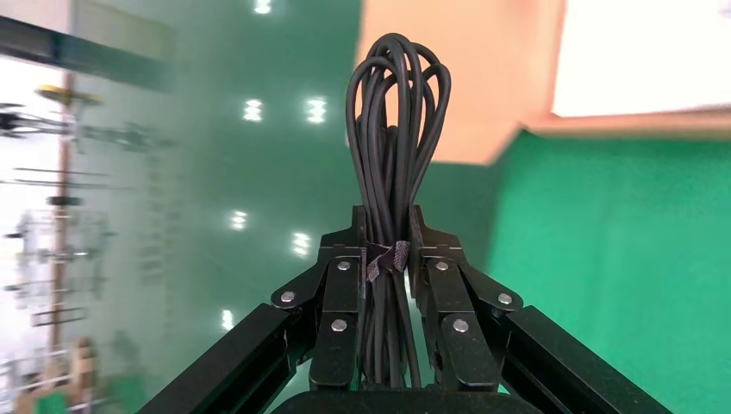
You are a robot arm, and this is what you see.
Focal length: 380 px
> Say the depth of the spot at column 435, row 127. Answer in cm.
Approximately 16.0 cm
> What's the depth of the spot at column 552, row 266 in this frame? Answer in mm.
Approximately 370 mm
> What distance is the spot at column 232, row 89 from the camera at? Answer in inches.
Approximately 31.4 in
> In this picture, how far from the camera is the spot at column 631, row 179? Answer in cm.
Approximately 32.7 cm
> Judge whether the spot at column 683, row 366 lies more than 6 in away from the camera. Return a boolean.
True
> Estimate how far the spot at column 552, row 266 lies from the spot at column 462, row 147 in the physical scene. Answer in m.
Approximately 0.154 m
